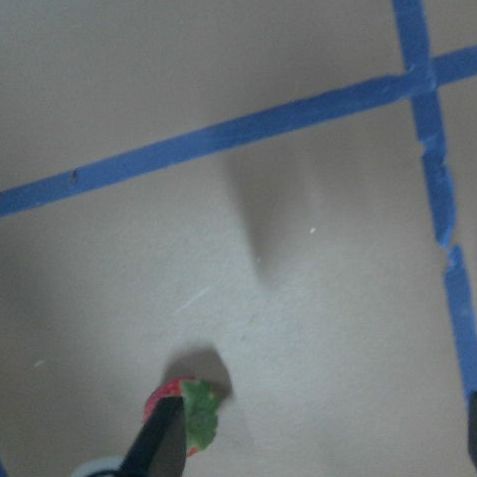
Prompt: is the small red green-capped strawberry at (200, 401) more right than the gripper fingers
Return a boolean.
Response: false

Prompt: How far should I advance the hand so its fingertips are level with the small red green-capped strawberry at (200, 401)? (in metres) Roughly is fine.
Response: 0.03 m

